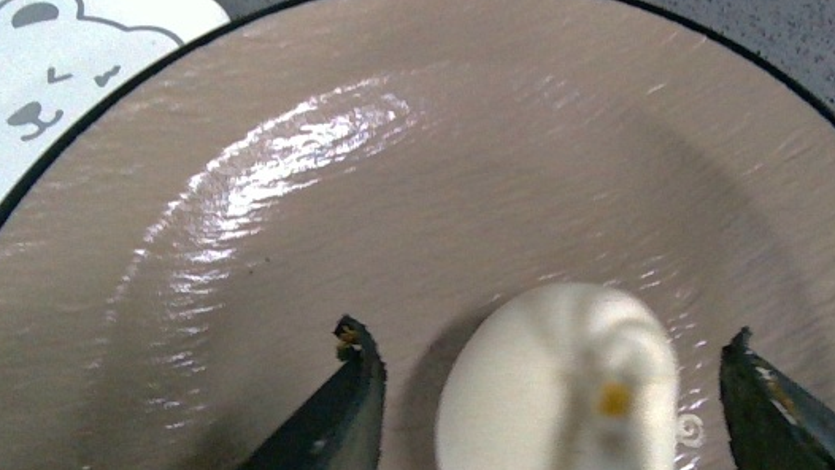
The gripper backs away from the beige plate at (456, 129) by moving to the right.
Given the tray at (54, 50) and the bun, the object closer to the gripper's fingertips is the bun.
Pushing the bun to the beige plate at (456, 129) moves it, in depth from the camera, farther
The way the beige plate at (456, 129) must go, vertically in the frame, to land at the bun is down.
